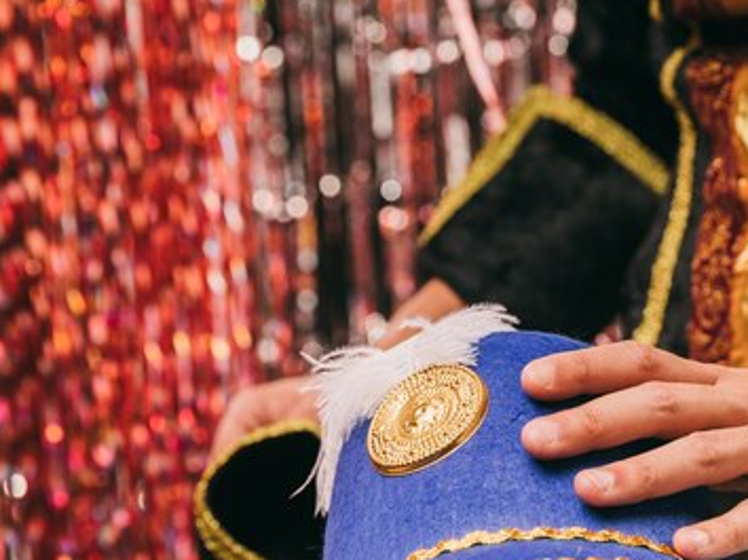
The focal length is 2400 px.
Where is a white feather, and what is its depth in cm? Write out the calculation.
Pixel: (383, 370)
Edges: (313, 465), (495, 305)
Apparent span = sqrt((495 - 313)^2 + (465 - 305)^2) = 242 px
True span ≈ 10.9 cm
Distance from the camera = focal length * true span / apparent span = 2400 * 10.9 / 242 = 108.1 cm
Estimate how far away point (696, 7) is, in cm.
143.3
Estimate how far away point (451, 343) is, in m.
1.074
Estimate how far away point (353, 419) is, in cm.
108.0
